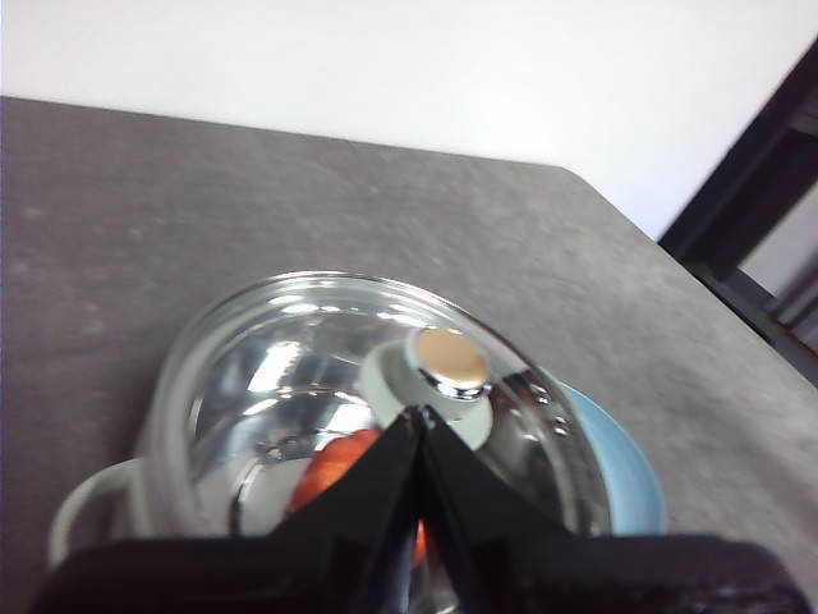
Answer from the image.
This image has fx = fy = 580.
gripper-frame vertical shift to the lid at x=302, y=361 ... down by 9.0 centimetres
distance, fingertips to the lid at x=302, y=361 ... 24.9 centimetres
